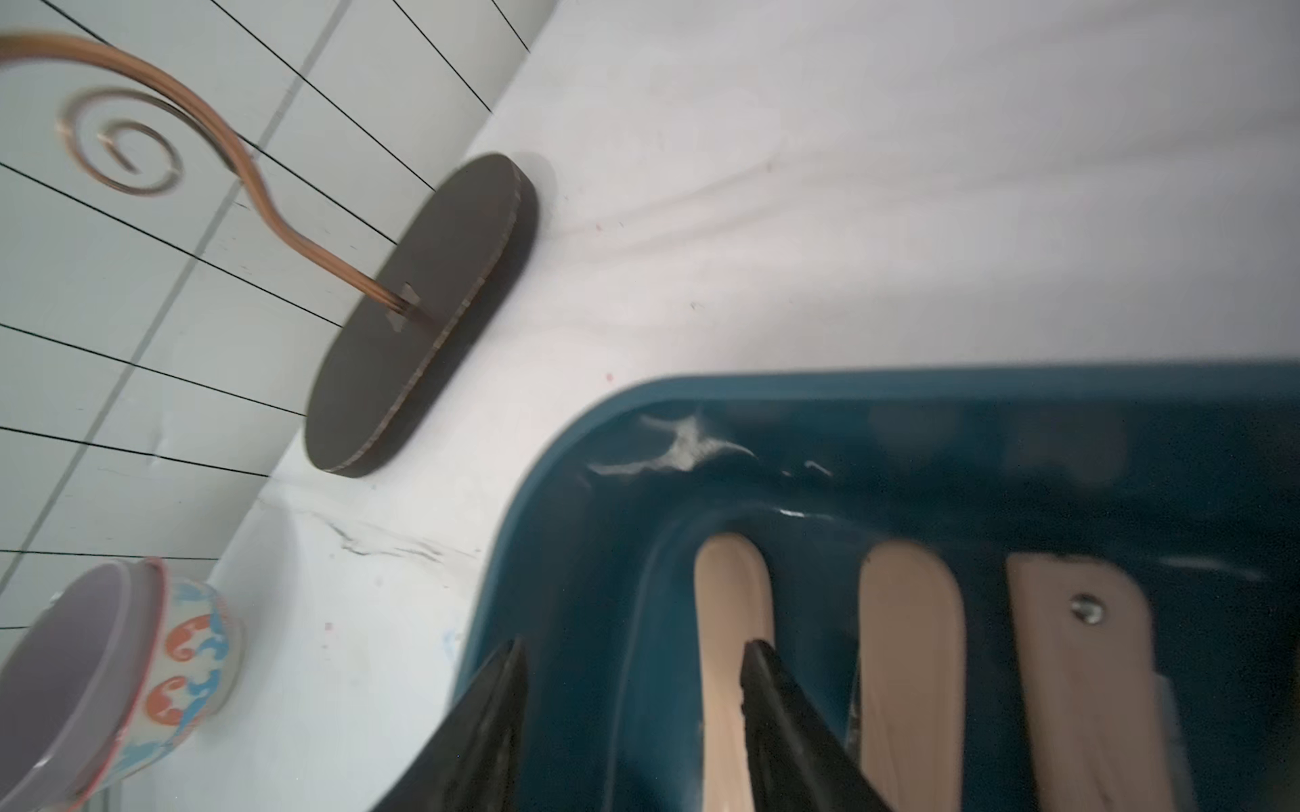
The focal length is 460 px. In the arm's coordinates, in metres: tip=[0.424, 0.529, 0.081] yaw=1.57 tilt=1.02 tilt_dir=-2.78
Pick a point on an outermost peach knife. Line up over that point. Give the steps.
Outermost peach knife: at (732, 597)
Where the gripper would land: (714, 662)
Gap right in the picture: about 0.007 m
Gap up in the picture: about 0.016 m
Picture right, in the arm's axes = (cos(yaw), sin(yaw)) = (cos(1.57), sin(1.57)) = (0.001, 1.000)
Picture up, in the arm's axes = (-sin(yaw), cos(yaw)) = (-1.000, 0.001)
Move = gap right * picture right + gap up * picture up = 0.007 * (0.001, 1.000) + 0.016 * (-1.000, 0.001) = (-0.016, 0.007) m
New position = tip + move = (0.424, 0.529) + (-0.016, 0.007) = (0.408, 0.536) m
Length of the move = sqrt((-0.016)^2 + 0.007^2) = 0.017 m
Lined up already (within 0.02 m)? 0.017 < 0.02, so yes
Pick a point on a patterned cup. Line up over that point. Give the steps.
Patterned cup: at (187, 669)
Where the gripper would land: (714, 662)
Gap right in the picture: about -0.308 m
Gap up in the picture: about -0.010 m
Picture right, in the arm's axes = (cos(yaw), sin(yaw)) = (cos(1.57), sin(1.57)) = (0.001, 1.000)
Picture up, in the arm's axes = (-sin(yaw), cos(yaw)) = (-1.000, 0.001)
Move = gap right * picture right + gap up * picture up = -0.308 * (0.001, 1.000) + (-0.010) * (-1.000, 0.001) = (0.010, -0.308) m
New position = tip + move = (0.424, 0.529) + (0.010, -0.308) = (0.434, 0.221) m
Length of the move = sqrt(0.010^2 + (-0.308)^2) = 0.308 m
Lined up already (within 0.02 m)? 0.308 >= 0.02, so no
